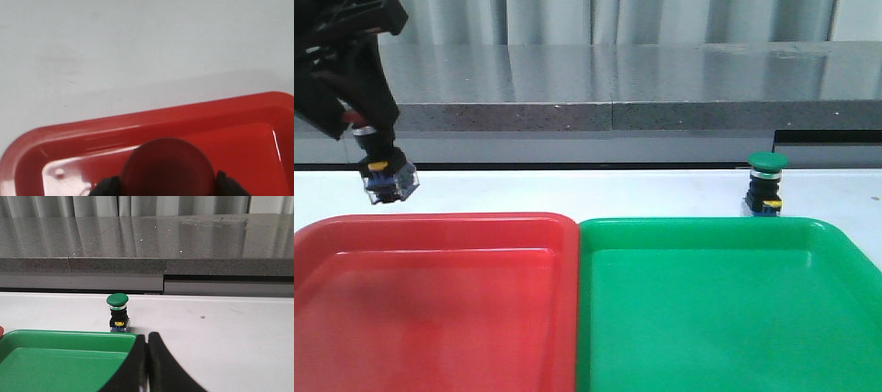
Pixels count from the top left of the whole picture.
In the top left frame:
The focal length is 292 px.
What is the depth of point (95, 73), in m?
0.269
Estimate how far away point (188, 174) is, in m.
0.113
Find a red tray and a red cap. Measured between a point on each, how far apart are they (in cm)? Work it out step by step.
Red tray: at (261, 107), depth ≈ 26.4 cm
Red cap: at (167, 185), depth ≈ 11.2 cm
Offset across the image ≈ 9.5 cm
Depth offset = 26.4 - 11.2 = 15.2 cm
Distance = √(offset across the image² + depth offset²) = √(9.5² + 15.2²) = 17.9 cm
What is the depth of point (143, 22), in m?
0.287
